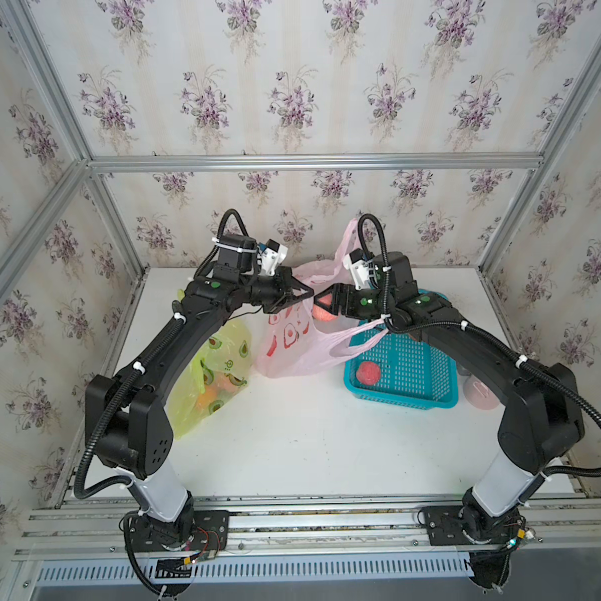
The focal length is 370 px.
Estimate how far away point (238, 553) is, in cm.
71.9
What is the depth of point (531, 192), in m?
1.018
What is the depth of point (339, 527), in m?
0.755
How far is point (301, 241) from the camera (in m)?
1.186
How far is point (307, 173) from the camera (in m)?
1.024
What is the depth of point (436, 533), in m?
0.735
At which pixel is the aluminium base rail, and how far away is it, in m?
(578, 549), 0.735 m
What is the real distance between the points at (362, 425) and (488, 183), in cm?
76.2
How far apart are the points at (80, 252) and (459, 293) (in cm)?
110.3
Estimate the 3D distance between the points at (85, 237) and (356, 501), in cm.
91.0
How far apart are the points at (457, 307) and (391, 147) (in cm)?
51.1
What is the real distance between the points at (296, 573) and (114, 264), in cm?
94.4
